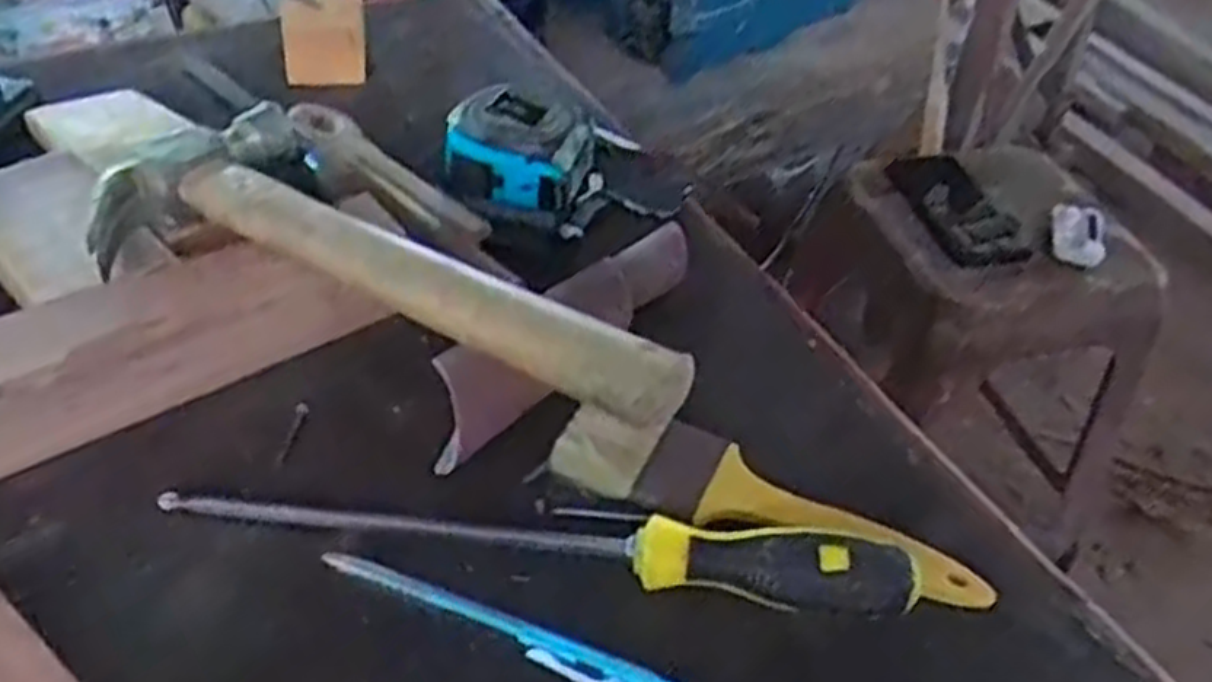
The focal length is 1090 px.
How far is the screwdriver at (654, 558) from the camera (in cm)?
40.8
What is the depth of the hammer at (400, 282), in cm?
46.3
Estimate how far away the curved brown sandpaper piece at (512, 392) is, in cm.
48.7
